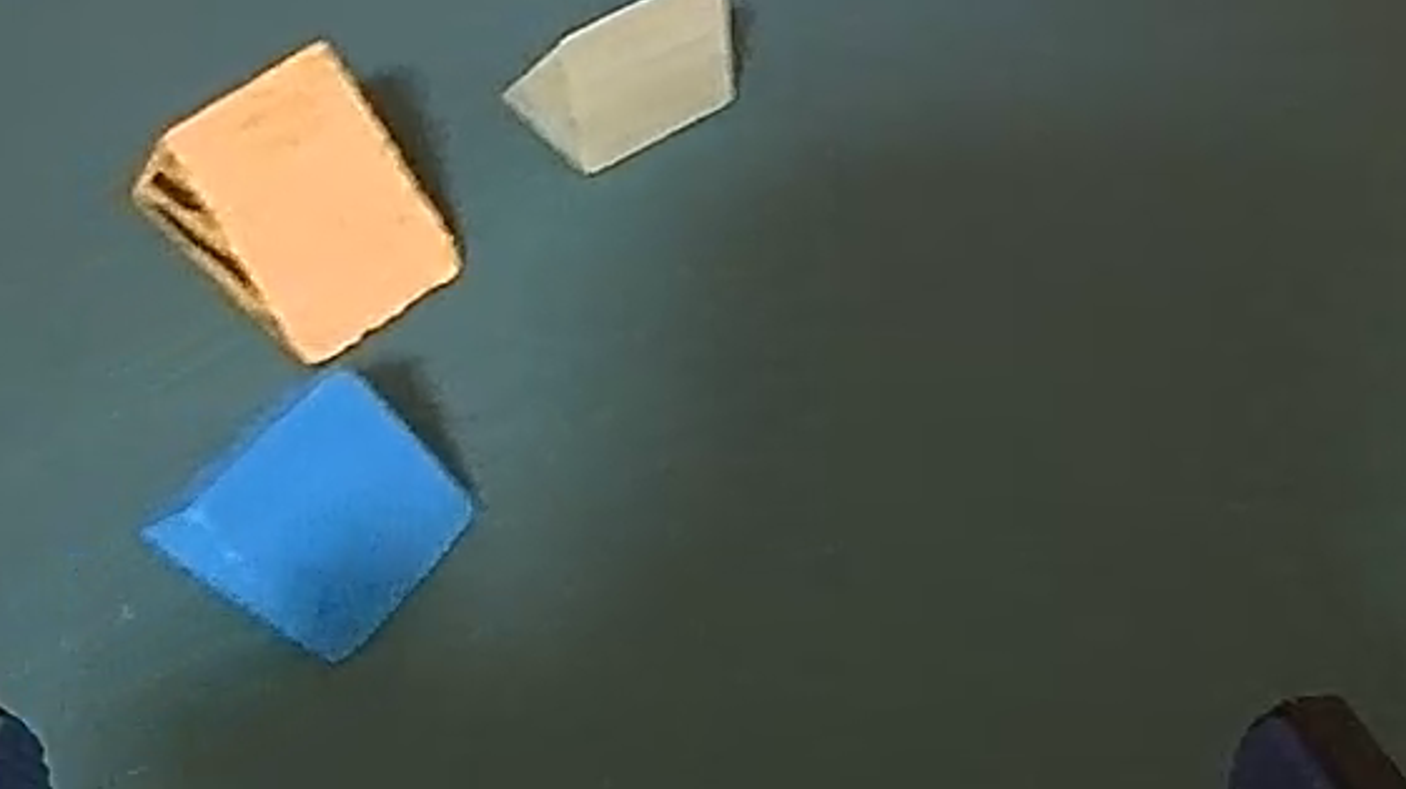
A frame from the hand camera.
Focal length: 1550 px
Q: One person says the blue block near <309, 519> is left of the tan block near <630, 73> in the camera view; another says right. Which word did the correct person use: left or right?
A) left B) right
A: A
Q: Supposing the image were spun a quarter turn twice, would the orange block near <304, 199> lie to the left or right of the tan block near <630, 73>?
A) right B) left
A: A
Q: Suppose the orange block near <304, 199> gets bumped leftward in the photo. Does that move it toward the centre?
A) yes B) no
A: B
Q: If the blue block near <309, 519> were knocked straight sideways toward the farther of the photo's left and right edges, which edge would it head for, right or left?
A) right B) left
A: A
Q: A caption banner slides in from one edge of the photo. From which edge, bottom or top, must it come to cover the orange block near <304, 199> before the tan block near <630, 73>?
A) bottom B) top
A: A
